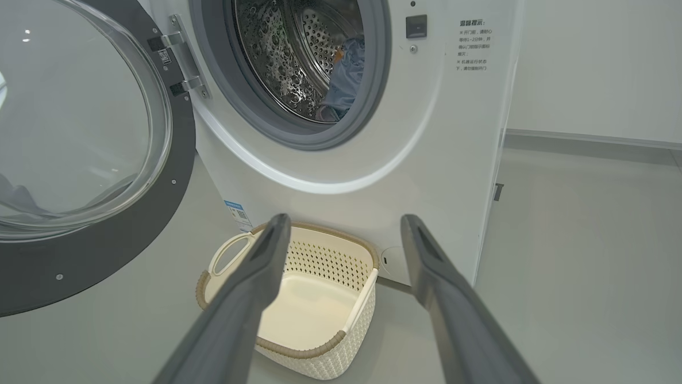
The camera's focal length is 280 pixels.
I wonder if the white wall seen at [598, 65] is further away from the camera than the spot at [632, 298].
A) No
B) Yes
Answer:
B
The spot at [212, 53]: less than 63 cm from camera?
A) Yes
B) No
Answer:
A
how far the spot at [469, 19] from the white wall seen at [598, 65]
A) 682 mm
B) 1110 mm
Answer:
A
